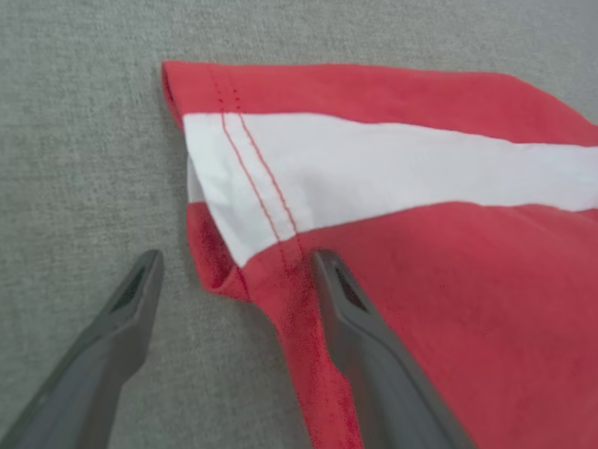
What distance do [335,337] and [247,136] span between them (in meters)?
0.060

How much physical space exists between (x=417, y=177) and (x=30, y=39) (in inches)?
4.83

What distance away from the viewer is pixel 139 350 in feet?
0.254

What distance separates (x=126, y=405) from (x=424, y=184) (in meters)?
0.110

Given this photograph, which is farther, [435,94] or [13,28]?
[435,94]

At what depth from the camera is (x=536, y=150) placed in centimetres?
17.2

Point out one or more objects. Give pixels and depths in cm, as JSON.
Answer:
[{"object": "garment", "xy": [475, 264], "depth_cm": 12.2}]

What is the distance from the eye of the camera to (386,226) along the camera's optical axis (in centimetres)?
11.7

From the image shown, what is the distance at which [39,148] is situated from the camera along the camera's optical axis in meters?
0.085

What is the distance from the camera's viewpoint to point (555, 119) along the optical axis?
18.3 centimetres

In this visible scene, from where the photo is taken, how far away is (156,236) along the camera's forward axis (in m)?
0.095

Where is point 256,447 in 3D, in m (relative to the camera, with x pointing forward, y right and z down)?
(0.099, -0.011, 0.058)

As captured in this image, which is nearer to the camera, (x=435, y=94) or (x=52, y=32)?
(x=52, y=32)

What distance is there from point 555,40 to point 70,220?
0.836 ft

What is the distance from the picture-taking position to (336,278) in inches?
3.71

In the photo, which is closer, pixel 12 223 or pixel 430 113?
pixel 12 223

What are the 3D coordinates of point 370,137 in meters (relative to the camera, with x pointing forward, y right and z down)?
(0.130, 0.023, -0.028)

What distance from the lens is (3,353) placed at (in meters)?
0.074
